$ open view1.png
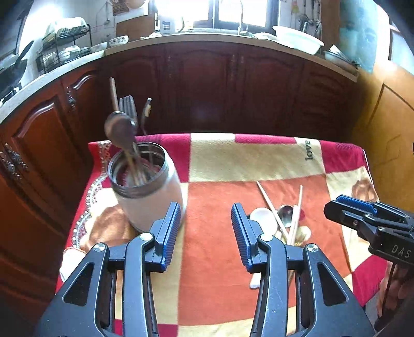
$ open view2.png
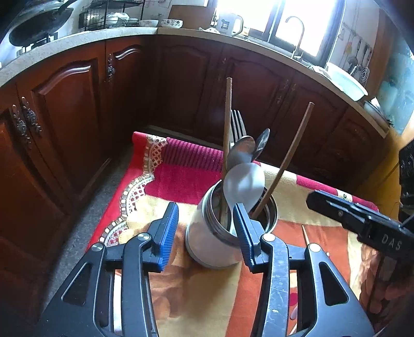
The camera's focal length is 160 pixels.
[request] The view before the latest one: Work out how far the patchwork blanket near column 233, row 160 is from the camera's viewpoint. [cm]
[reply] 33.7 centimeters
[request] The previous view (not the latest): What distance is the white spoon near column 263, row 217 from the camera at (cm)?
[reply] 26.9 centimeters
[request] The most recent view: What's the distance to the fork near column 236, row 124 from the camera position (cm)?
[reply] 17.2 centimeters
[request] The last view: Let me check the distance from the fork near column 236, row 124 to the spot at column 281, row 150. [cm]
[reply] 98.2 centimeters
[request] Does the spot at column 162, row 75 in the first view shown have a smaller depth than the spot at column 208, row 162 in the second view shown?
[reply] no
